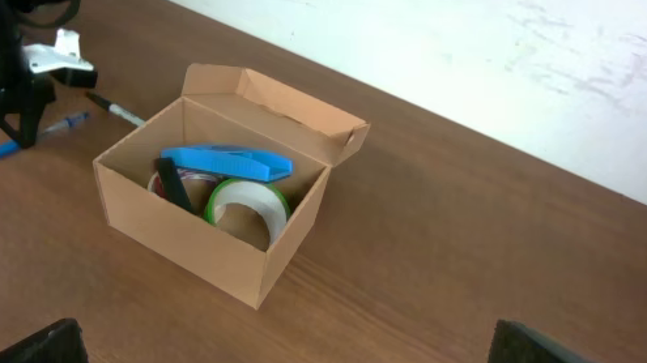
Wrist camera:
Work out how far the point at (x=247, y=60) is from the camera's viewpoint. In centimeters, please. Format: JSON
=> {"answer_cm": 73.6}
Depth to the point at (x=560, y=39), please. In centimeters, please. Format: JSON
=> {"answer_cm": 59.7}
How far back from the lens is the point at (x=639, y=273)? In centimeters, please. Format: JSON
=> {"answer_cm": 57.5}
